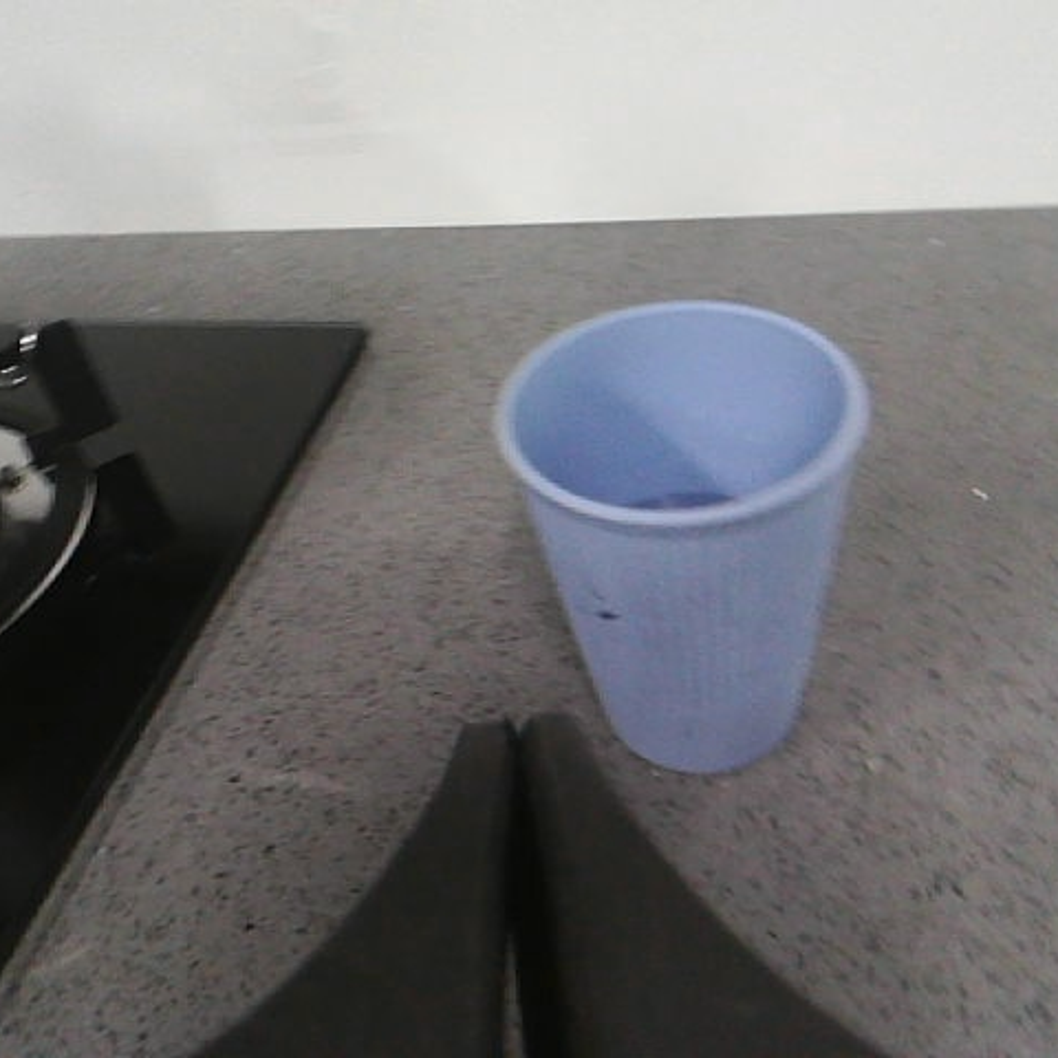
**Question:** Let me know the length of the ribbed light blue cup near 682,439.
(A) 24 mm
(B) 113 mm
(C) 52 mm
(D) 246 mm
**Answer:** B

**Question:** Please check if the ribbed light blue cup near 682,439's width goes beyond 40 mm.
(A) Yes
(B) No
**Answer:** A

**Question:** How far does the camera sit from the ribbed light blue cup near 682,439?
(A) 79 mm
(B) 122 mm
(C) 295 mm
(D) 190 mm
**Answer:** C

